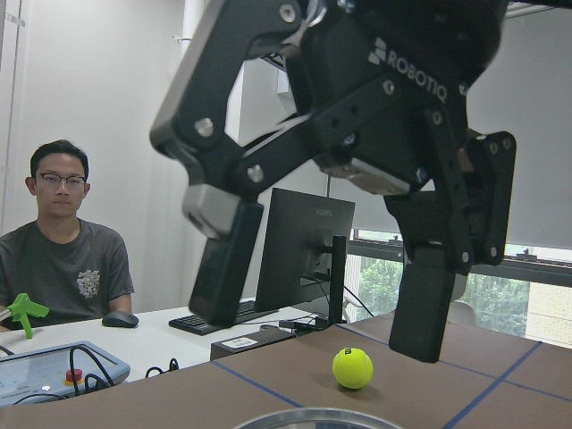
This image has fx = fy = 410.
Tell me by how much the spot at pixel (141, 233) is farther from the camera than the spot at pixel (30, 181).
approx. 1.23 meters
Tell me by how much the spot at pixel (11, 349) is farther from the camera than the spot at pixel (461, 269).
approx. 0.82 meters
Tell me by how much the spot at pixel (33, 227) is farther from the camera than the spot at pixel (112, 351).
approx. 0.40 meters
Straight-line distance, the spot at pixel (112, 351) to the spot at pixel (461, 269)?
approx. 1.05 meters
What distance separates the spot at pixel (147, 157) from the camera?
approx. 2.64 meters
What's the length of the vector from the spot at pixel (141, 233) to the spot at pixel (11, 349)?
approx. 1.69 meters
